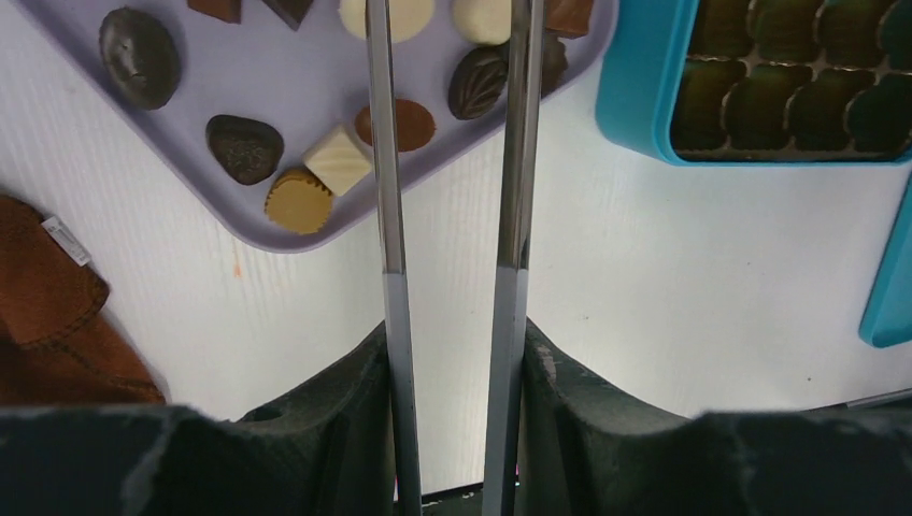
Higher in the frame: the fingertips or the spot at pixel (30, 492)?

the fingertips

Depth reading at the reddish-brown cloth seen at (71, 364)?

231 millimetres

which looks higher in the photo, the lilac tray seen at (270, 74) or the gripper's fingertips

the lilac tray seen at (270, 74)

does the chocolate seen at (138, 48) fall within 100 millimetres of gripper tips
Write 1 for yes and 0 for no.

0

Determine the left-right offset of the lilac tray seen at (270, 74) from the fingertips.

left 84 millimetres

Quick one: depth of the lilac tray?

208 millimetres

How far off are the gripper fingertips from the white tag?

196 millimetres

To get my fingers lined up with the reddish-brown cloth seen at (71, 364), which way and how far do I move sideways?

left 195 millimetres

